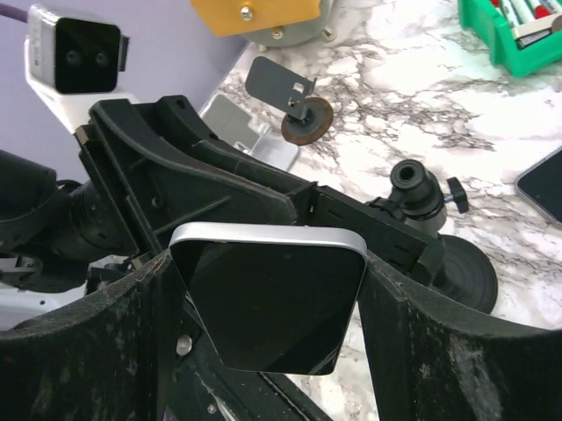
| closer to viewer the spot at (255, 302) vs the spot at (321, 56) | the spot at (255, 302) |
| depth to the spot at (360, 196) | 48.2cm |
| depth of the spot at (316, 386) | 41.2cm |
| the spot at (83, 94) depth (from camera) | 20.1cm |
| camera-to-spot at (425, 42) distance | 53.2cm |
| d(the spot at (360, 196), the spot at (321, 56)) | 30.4cm |
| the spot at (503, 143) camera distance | 41.8cm |
